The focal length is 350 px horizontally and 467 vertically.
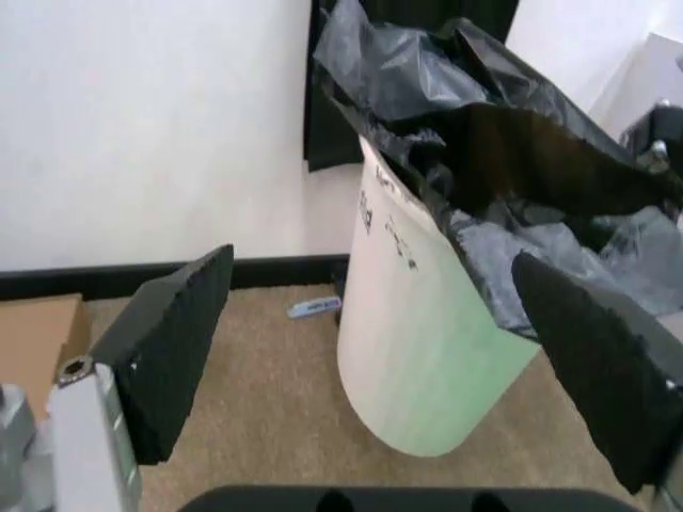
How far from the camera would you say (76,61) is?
43.2 cm

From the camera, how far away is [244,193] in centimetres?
57.9

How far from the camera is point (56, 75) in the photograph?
432mm

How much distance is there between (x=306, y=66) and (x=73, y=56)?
29.7 centimetres

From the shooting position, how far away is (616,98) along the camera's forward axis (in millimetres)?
702

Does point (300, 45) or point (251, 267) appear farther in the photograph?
point (251, 267)

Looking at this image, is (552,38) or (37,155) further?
(552,38)

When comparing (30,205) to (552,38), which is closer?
(30,205)

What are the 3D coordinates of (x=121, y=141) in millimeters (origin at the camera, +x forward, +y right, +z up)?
(488, -314, 125)

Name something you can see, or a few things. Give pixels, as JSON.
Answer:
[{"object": "bag", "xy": [480, 118]}, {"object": "bin", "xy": [416, 353]}]

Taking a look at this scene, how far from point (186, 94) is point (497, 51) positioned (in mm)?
402

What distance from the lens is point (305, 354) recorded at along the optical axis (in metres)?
0.599

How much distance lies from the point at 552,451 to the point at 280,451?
0.441 meters

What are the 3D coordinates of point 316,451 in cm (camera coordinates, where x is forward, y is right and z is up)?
(49.9, -3.6, -20.9)

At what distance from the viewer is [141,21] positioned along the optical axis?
0.433m

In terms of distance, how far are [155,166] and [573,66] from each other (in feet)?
2.456

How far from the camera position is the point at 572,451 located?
57.4 centimetres

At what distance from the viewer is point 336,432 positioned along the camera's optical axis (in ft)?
1.715
